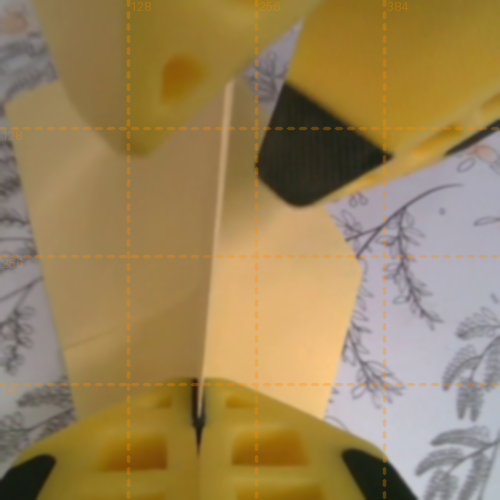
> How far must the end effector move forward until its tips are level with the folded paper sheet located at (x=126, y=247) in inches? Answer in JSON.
{"result_in": 2.1}
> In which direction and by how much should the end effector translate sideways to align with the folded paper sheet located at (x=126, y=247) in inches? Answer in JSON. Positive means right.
{"right_in": -0.8}
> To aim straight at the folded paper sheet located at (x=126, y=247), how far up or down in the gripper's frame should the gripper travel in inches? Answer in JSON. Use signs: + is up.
{"up_in": 0.3}
